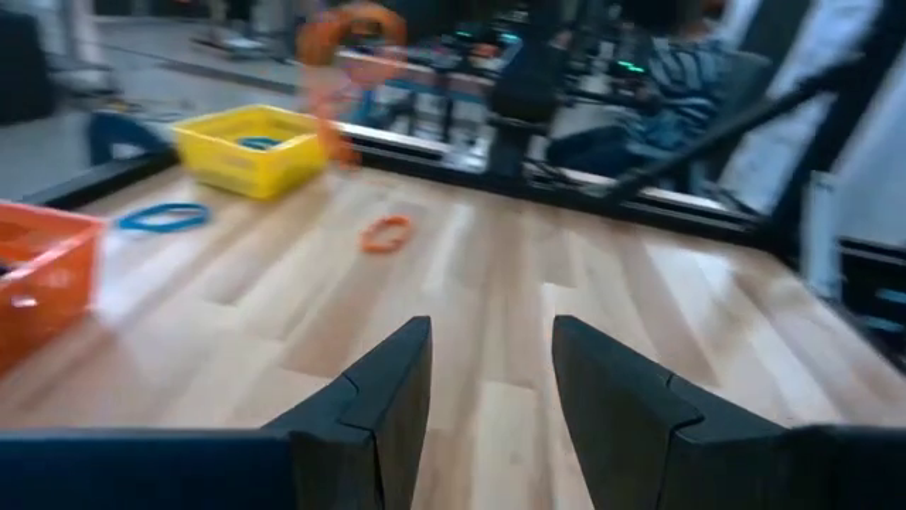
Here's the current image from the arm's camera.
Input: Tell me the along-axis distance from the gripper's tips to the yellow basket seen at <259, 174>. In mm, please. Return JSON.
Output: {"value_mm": 351}
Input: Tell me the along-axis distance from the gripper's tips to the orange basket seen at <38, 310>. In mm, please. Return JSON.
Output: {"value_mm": 125}
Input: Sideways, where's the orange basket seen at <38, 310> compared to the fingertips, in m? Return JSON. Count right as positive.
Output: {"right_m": -0.237}
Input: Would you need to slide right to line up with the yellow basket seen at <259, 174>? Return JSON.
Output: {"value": false}
